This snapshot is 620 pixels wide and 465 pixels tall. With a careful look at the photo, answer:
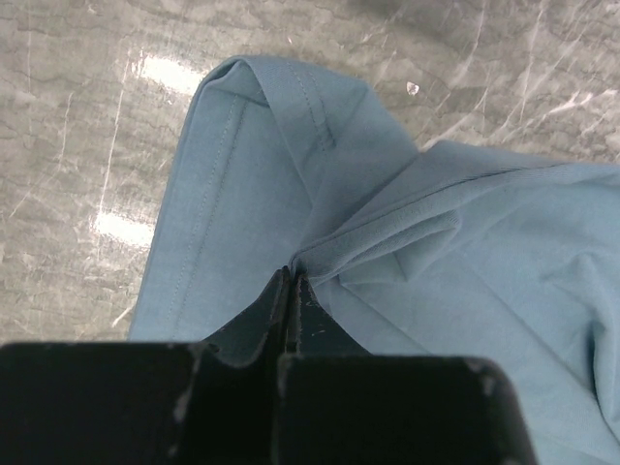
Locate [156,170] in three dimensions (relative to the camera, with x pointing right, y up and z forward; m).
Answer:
(-0.079, 0.034, 0.195)

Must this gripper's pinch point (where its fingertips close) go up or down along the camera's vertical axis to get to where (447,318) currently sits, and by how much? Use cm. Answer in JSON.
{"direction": "down", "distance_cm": 3.4}

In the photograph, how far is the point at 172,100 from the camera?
0.188 metres

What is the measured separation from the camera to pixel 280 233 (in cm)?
21.1

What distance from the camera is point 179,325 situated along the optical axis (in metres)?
0.219

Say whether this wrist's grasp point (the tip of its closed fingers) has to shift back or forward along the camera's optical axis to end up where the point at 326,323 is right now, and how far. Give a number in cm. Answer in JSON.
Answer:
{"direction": "back", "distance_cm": 5.6}

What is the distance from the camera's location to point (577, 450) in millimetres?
262

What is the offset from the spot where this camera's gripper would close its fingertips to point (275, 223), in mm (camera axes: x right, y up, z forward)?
(-12, 24, 60)

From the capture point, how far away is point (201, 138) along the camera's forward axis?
0.193 metres

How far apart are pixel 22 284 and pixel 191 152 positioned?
0.116 meters

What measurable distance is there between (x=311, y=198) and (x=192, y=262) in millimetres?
75

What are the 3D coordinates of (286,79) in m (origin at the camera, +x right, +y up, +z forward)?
(-0.011, 0.075, 0.184)

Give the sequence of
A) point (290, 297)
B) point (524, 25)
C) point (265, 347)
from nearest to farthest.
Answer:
point (265, 347) → point (290, 297) → point (524, 25)

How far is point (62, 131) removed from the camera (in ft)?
0.606

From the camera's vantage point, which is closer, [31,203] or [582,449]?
[31,203]

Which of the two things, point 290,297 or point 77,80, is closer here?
point 290,297

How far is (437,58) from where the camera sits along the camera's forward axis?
0.652 feet

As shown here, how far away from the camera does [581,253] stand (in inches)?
8.97

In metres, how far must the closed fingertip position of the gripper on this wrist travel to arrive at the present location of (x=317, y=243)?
0.027

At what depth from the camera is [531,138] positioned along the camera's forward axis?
0.217 m

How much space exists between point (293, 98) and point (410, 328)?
0.152 metres

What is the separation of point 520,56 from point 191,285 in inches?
8.70

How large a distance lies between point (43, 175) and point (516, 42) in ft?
0.843

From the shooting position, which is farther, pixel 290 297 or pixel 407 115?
pixel 407 115

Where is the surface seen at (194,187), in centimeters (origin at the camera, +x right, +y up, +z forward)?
(-6.0, 2.5, 20.0)

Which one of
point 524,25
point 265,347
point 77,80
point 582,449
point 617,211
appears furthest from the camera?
point 582,449

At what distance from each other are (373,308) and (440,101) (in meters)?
0.125
